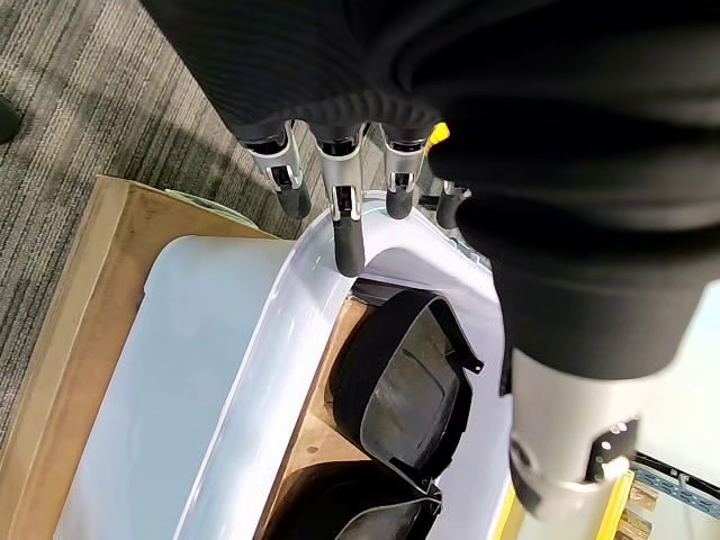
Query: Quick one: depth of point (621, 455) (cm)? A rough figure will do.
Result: 7 centimeters
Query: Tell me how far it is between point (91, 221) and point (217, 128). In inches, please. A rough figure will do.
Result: 11 inches
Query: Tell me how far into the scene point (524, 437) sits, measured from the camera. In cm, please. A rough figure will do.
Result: 8 centimeters
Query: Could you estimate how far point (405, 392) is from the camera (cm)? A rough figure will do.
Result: 34 centimeters
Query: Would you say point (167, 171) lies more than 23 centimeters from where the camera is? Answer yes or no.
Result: yes
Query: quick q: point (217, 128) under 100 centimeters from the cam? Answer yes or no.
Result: yes
